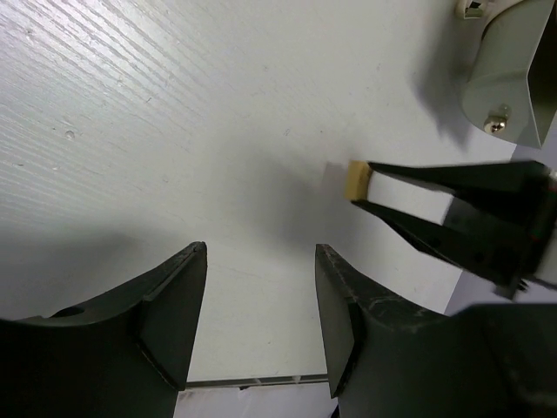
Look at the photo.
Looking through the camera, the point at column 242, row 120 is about 22.2 cm away.
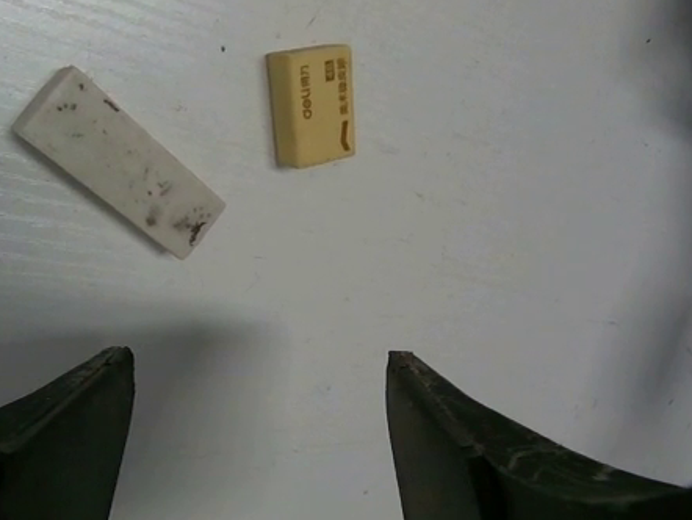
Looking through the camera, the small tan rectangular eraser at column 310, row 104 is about 17.7 cm away.
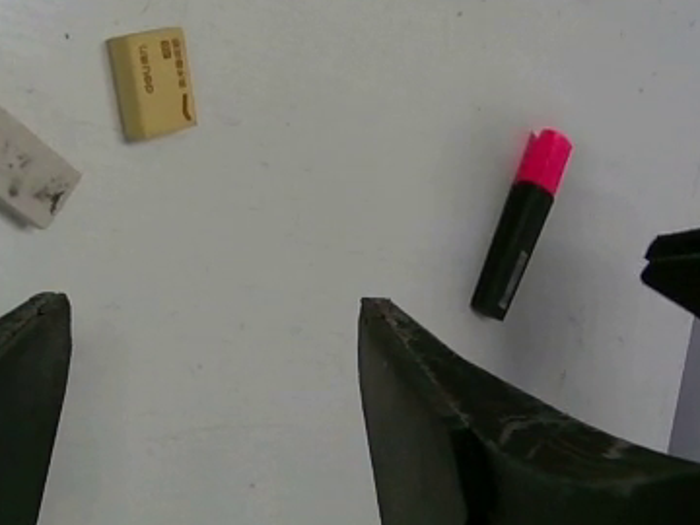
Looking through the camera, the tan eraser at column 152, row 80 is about 22.9 cm away.
